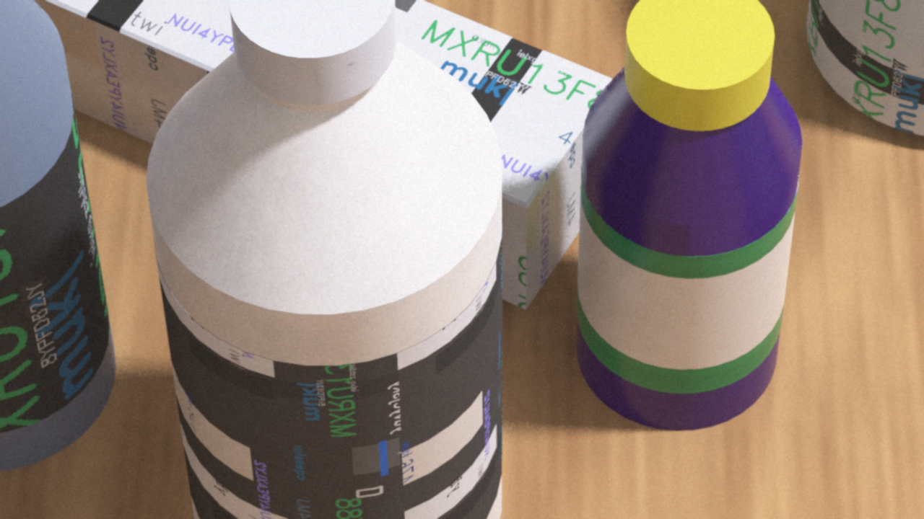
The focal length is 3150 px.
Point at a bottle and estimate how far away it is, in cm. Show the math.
Position in the image: (332, 274)
Edge pixels: (157, 259), (502, 259)
Apparent size = 502 - 157 = 345 px
True size ≈ 6.7 cm
Depth = focal length · true size / apparent size = 3150 · 6.7 / 345 = 61.2 cm
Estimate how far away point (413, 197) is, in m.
0.587
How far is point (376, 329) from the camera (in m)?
0.595
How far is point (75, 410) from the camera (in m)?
0.704
